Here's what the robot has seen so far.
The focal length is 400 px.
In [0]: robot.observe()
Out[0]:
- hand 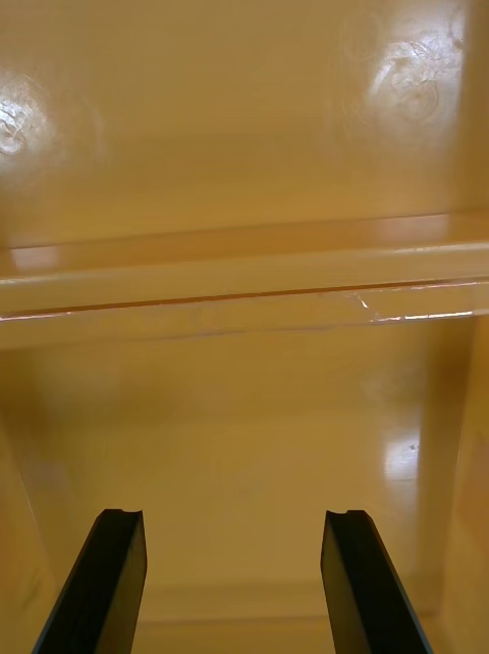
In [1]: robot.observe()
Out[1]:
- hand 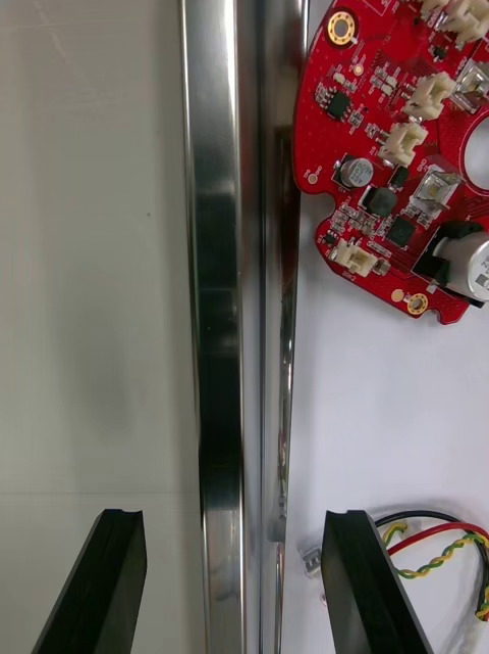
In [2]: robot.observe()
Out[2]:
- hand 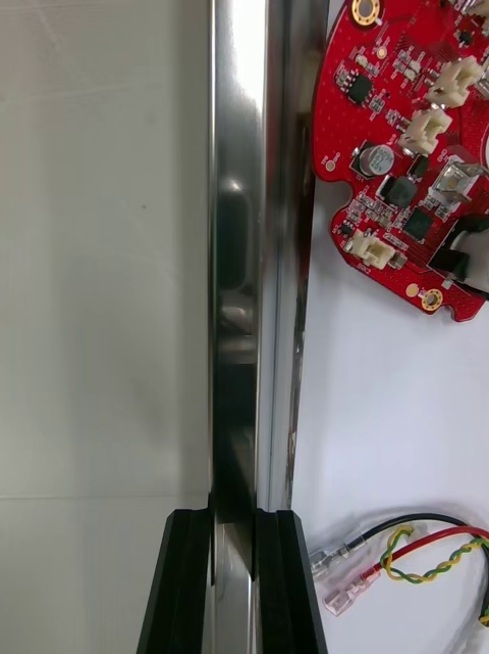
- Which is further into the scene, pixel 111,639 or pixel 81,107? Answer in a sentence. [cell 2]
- Looking at pixel 111,639 and pixel 81,107, the one further back is pixel 111,639.
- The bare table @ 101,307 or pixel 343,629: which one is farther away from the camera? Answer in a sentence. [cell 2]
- Comparing how far the bare table @ 101,307 and pixel 343,629 are from the camera, the farther is pixel 343,629.
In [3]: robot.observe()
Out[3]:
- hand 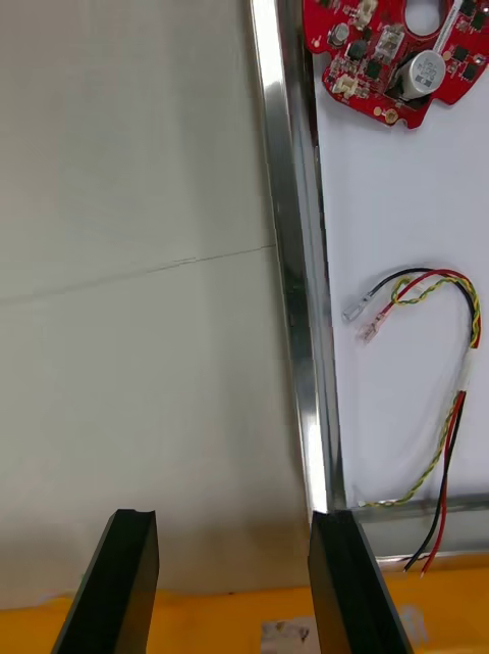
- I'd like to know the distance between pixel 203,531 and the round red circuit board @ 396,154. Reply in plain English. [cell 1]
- Straight-line distance, pixel 203,531 to the round red circuit board @ 396,154: 0.100 meters.
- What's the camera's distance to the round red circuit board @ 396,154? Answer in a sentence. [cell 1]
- The photo places the round red circuit board @ 396,154 at a depth of 0.090 meters.
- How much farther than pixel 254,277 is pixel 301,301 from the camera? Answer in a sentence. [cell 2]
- The offset in depth of pixel 301,301 relative to pixel 254,277 is 0.031 meters.
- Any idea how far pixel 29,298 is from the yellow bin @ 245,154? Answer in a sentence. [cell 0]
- From pixel 29,298 to the yellow bin @ 245,154 it is 0.127 meters.
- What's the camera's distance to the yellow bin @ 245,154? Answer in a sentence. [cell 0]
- The yellow bin @ 245,154 is at a depth of 0.208 meters.
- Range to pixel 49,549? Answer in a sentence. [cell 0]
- Pixel 49,549 sits 0.301 meters from the camera.
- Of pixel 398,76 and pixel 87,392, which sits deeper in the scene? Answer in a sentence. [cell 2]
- Given pixel 398,76 and pixel 87,392, the farther one from the lens is pixel 87,392.
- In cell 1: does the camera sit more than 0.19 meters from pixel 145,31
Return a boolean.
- false
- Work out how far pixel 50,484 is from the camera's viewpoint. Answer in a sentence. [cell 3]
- The distance from the camera to pixel 50,484 is 0.247 meters.
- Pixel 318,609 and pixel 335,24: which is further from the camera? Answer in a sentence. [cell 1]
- Ranking pixel 318,609 and pixel 335,24 by depth, the farther comes out as pixel 318,609.
